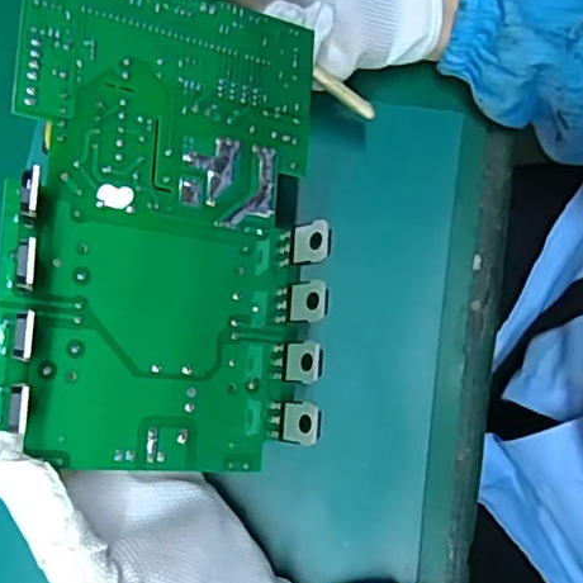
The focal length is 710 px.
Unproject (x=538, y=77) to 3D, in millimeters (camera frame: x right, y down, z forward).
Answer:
(112, -97, 346)

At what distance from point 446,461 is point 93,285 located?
19.3 cm

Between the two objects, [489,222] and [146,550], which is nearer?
[146,550]

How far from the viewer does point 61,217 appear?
240 millimetres

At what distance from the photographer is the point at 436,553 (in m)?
0.335

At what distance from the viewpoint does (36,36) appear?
24.1 centimetres

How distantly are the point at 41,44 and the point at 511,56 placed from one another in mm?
210

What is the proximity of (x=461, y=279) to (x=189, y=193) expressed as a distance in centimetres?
15.6

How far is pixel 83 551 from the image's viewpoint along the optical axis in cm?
21.4

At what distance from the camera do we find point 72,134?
0.803ft

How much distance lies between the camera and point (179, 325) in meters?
0.259

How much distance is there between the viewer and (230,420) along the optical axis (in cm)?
26.5

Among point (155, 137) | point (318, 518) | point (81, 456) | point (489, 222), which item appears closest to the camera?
point (81, 456)

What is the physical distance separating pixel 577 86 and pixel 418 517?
0.702 feet

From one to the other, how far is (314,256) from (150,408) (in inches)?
3.24

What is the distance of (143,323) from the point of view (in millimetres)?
252

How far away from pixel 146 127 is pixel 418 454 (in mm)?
198

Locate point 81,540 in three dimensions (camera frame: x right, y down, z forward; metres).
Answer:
(-0.066, 0.079, 0.216)

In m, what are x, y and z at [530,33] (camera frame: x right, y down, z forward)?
(0.105, -0.114, 0.335)

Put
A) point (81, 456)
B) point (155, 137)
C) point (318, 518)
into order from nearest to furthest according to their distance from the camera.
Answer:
point (81, 456), point (155, 137), point (318, 518)

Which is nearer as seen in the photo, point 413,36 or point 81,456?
point 81,456

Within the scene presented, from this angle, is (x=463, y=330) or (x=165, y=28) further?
(x=463, y=330)

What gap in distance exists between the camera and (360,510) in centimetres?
33.9
